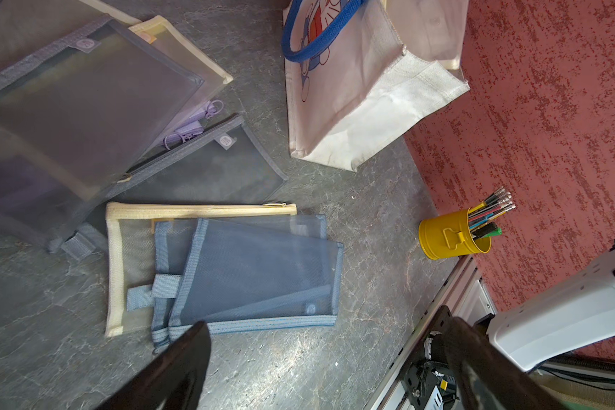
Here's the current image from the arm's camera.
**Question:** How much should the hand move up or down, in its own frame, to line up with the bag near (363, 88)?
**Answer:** up: 6.5 cm

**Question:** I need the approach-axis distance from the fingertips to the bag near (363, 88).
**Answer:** 25.6 cm

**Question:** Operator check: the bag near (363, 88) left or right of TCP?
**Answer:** right

